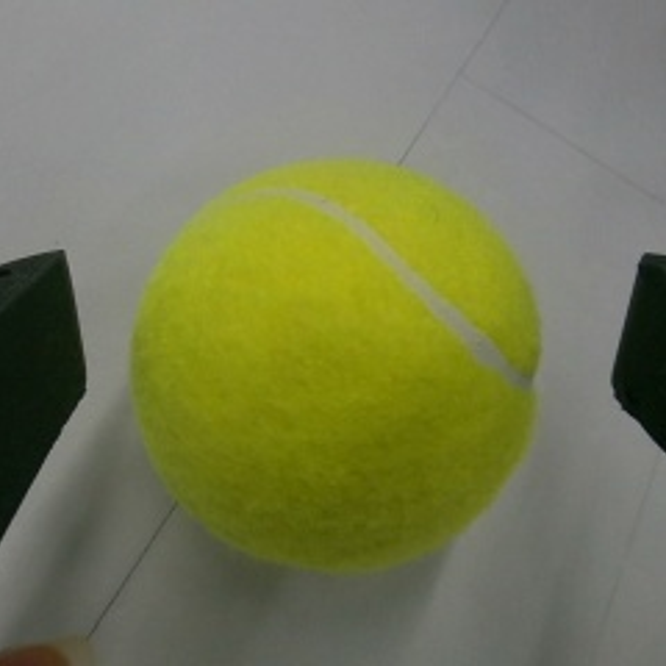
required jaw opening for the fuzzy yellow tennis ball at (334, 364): 0.06 metres.
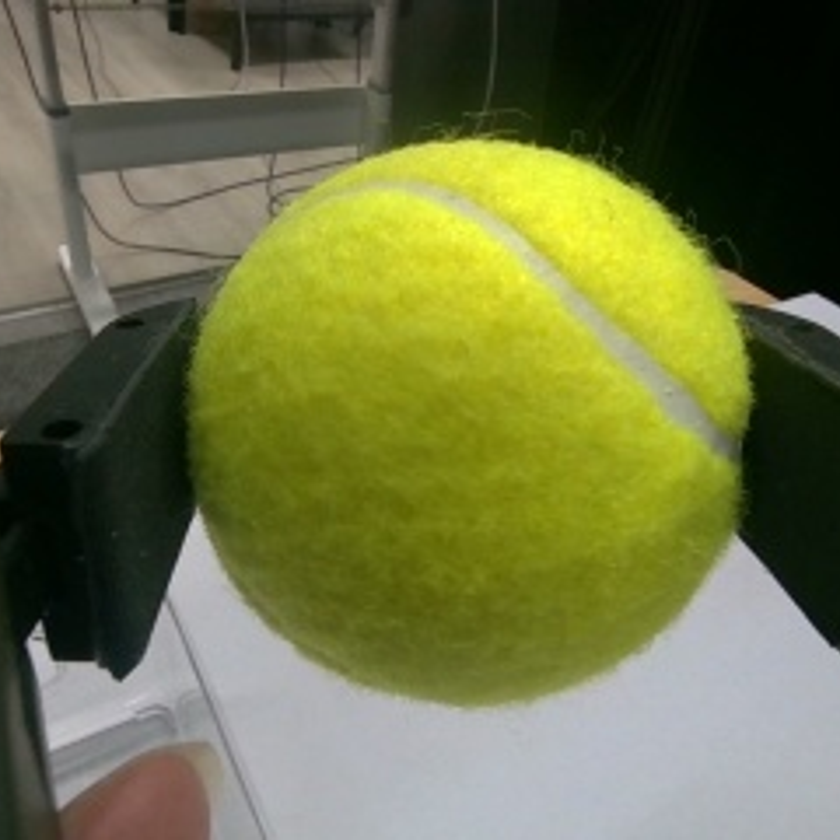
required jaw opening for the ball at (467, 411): 0.07 metres.
